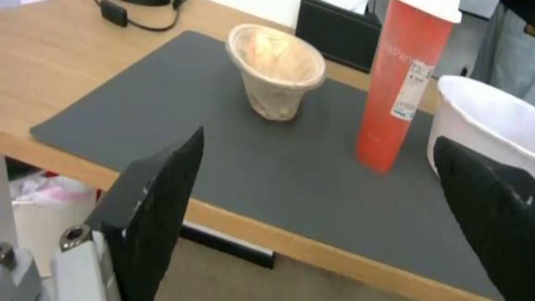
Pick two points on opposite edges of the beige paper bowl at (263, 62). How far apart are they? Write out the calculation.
Real size ~ 14.5 cm
Edge pixels: (228, 34), (304, 95)
Size in pixels = sqrt((304 - 228)**2 + (95 - 34)**2) = 97 px
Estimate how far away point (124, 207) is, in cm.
8.1
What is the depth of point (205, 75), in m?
0.505
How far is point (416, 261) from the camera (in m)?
0.314
